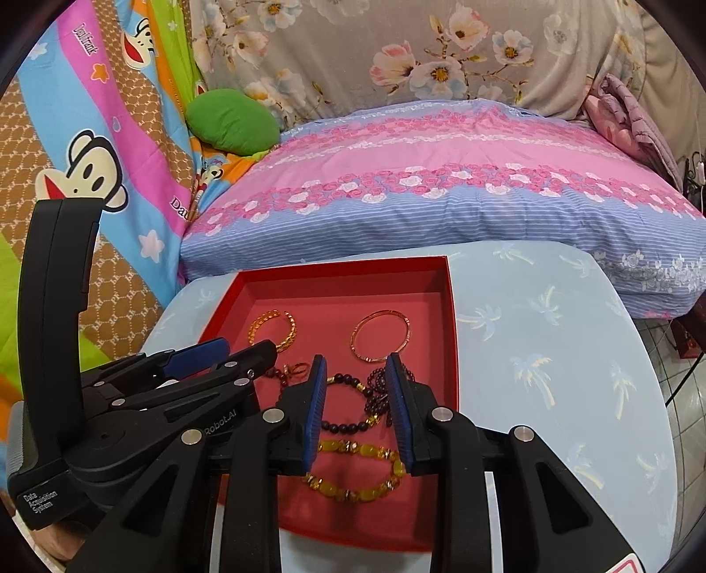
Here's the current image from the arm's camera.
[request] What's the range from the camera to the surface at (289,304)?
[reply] 0.323 metres
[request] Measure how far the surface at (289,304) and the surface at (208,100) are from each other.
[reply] 0.814 metres
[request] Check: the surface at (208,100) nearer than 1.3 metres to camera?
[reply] yes
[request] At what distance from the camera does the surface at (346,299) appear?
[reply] 0.308 metres
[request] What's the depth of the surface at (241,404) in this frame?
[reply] 0.095 metres
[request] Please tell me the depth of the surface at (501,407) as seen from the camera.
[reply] 0.184 metres
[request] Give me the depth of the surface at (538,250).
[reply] 0.292 metres
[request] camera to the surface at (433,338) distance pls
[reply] 0.247 metres
